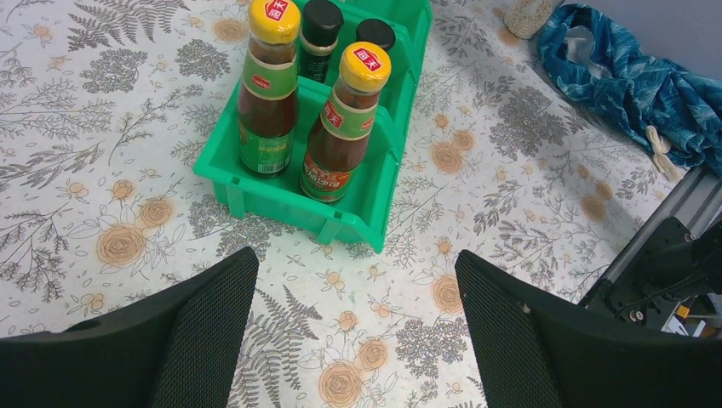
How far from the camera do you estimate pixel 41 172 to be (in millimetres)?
335

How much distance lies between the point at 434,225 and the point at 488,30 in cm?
36.7

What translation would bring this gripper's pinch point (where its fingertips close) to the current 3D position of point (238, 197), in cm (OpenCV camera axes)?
(-10.7, -2.8, 17.2)

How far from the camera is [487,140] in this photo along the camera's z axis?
49.3cm

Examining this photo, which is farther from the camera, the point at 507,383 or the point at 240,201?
the point at 240,201

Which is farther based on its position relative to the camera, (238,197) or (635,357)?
(238,197)

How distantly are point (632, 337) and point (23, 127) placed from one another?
1.566ft

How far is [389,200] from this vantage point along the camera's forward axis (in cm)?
37.9

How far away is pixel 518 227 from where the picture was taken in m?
0.45

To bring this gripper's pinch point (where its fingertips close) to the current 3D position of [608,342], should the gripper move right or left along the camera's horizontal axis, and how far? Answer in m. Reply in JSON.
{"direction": "right", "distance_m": 0.042}

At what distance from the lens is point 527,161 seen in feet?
1.63

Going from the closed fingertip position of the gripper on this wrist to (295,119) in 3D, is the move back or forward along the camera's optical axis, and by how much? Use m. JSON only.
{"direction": "forward", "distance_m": 0.168}

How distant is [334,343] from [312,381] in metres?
0.04

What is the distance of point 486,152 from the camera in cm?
48.5

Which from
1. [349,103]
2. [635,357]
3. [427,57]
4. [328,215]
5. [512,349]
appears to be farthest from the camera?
[427,57]

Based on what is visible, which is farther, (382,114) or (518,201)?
(518,201)

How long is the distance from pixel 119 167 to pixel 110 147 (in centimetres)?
2.4

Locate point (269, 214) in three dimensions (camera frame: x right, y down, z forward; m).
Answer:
(-0.093, 0.007, 0.364)

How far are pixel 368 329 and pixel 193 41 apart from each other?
0.39m

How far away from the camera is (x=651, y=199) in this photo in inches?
20.95

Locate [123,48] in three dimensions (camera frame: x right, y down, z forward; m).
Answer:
(-0.268, -0.179, 0.406)

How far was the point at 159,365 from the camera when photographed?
0.252ft

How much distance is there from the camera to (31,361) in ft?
0.16

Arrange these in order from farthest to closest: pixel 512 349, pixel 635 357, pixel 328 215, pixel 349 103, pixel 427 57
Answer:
pixel 427 57
pixel 328 215
pixel 349 103
pixel 512 349
pixel 635 357

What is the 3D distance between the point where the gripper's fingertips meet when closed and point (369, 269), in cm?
23.8

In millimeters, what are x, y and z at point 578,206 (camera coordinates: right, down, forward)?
(291, -1, 490)

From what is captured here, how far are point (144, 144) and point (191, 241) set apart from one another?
0.382ft
